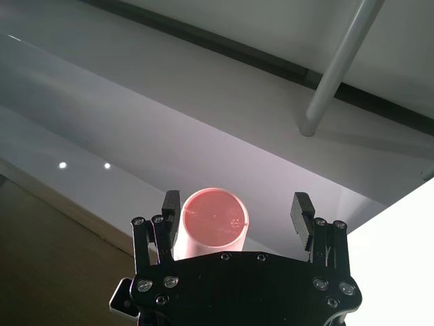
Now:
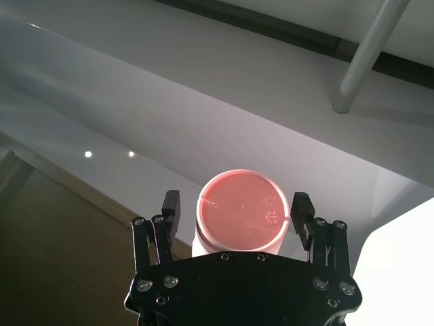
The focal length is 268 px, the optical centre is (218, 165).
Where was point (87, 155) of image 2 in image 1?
[61, 166]
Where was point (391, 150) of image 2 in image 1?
[349, 170]
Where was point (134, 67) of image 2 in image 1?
[117, 85]
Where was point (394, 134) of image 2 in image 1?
[352, 155]
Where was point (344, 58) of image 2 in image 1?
[311, 85]
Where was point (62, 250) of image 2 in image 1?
[33, 265]
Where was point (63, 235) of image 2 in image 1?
[35, 248]
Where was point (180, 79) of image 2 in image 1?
[161, 98]
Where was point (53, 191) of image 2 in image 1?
[26, 203]
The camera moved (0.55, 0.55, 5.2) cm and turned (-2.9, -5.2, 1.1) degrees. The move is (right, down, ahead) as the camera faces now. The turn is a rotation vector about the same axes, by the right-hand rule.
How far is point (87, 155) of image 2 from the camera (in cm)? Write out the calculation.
In image 1: (61, 166)
Lens distortion: small
With the camera's turn undone = (61, 166) rotated by (2.9, 5.2, -1.1) degrees = (92, 155)
Shift in x = 92 − 87 = 5 px, too small to triangulate
Depth ≈ 119.1 cm
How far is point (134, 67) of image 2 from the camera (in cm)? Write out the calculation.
In image 1: (117, 85)
Lens distortion: small
With the camera's turn undone = (117, 85) rotated by (2.9, 5.2, -1.1) degrees = (141, 74)
Shift in x = 141 − 134 = 7 px, too small to triangulate
Depth ≈ 81.6 cm
